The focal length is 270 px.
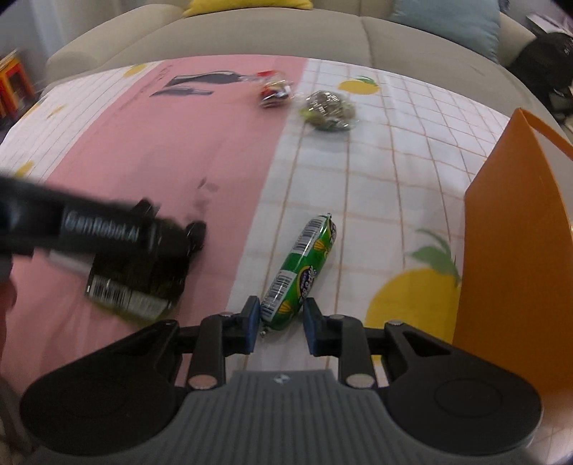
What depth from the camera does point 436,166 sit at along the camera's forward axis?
0.25 m

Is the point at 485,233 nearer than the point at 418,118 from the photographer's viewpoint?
Yes

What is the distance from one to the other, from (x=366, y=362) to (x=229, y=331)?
5.1cm

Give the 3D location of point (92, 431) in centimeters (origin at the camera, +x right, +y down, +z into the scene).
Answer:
(-3.9, 3.8, 3.3)

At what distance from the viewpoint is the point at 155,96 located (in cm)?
32.6

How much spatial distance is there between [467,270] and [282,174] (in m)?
0.18

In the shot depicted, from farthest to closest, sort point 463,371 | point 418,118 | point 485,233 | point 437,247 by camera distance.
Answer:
point 418,118 → point 437,247 → point 485,233 → point 463,371

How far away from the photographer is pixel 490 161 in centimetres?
17.9

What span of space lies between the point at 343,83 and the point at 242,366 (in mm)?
382

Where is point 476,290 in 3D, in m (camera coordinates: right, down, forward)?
(0.138, 0.035, 0.153)

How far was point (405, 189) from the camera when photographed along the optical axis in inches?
9.02

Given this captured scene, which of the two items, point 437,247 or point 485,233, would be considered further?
point 437,247

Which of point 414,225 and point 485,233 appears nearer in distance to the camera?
point 485,233

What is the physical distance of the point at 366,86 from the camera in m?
0.34

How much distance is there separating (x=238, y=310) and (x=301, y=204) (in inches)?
3.89

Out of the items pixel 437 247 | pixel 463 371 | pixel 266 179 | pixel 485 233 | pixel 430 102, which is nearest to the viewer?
pixel 463 371

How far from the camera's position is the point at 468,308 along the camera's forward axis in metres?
0.15

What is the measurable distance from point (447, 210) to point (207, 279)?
0.715 feet

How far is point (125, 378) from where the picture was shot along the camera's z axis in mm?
52

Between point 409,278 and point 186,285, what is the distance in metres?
0.16

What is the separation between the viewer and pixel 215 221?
0.21m

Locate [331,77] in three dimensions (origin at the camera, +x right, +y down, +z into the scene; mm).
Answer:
(74, -252, 351)

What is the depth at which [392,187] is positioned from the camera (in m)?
0.23
